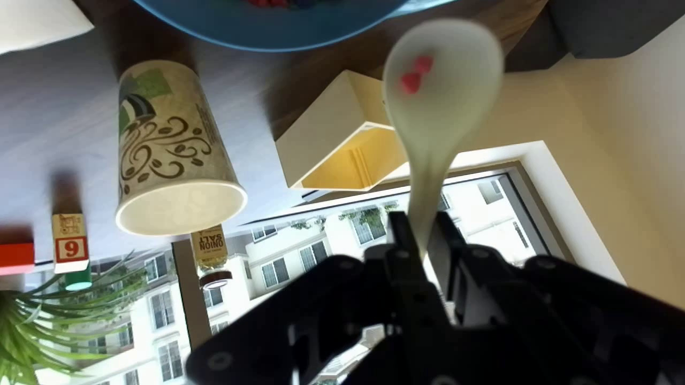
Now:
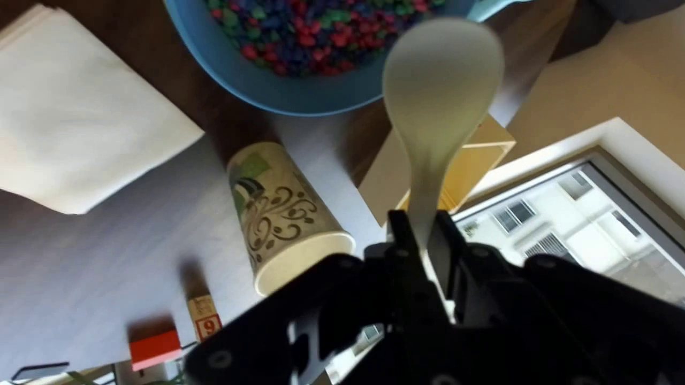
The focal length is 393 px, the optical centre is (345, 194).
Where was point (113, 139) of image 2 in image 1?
out of view
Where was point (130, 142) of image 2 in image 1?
out of view
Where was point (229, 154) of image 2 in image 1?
[127, 64]
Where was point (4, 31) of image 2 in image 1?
out of view
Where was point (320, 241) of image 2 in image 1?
[209, 189]
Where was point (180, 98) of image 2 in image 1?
out of view
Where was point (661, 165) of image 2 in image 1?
[563, 194]
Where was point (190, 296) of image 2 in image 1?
[56, 210]
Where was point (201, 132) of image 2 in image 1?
[89, 26]
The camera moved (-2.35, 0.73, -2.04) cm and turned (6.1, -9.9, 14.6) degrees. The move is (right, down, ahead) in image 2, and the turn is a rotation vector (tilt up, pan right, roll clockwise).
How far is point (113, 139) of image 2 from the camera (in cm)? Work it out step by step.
In image 1: out of view, so can't triangulate
Estimated depth ≈ 27.7 cm
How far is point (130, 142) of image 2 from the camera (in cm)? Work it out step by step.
In image 1: out of view, so can't triangulate
Estimated depth ≈ 28.4 cm
